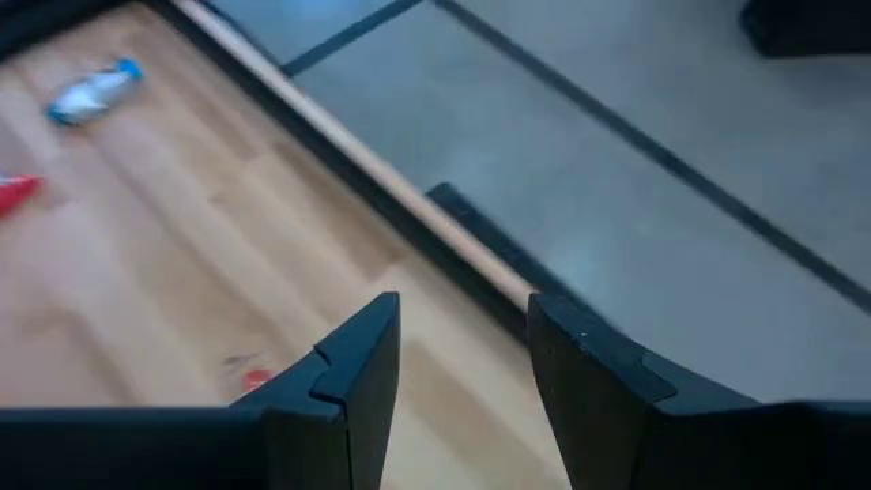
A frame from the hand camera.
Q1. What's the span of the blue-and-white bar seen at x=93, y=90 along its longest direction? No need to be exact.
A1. 9 centimetres

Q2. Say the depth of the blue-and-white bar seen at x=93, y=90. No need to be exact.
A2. 42 centimetres

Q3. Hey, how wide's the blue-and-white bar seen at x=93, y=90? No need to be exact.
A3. 4 centimetres

